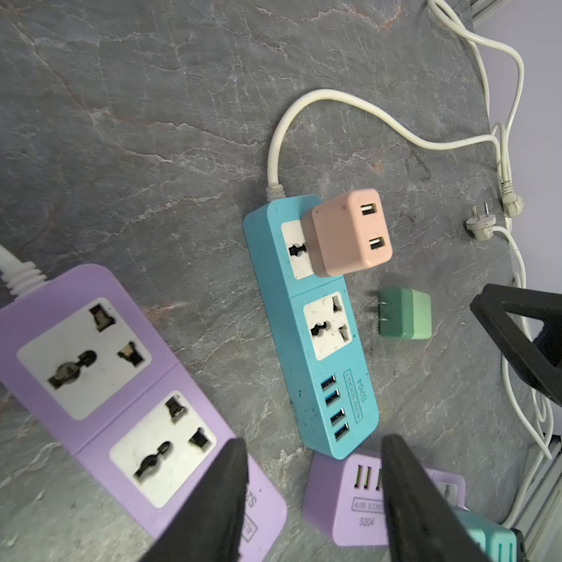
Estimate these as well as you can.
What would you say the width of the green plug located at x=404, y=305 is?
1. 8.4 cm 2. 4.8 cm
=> 2. 4.8 cm
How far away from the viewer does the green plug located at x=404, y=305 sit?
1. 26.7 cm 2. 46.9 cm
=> 1. 26.7 cm
